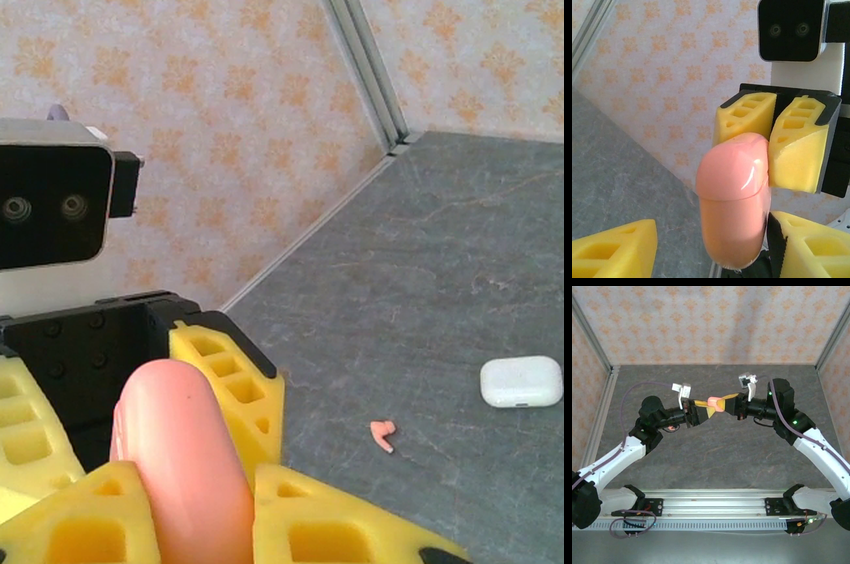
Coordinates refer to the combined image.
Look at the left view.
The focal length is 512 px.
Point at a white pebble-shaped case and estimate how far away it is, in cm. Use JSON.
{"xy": [521, 380], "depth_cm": 41.9}
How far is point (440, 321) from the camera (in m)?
0.528
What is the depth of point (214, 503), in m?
0.080
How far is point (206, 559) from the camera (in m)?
0.076
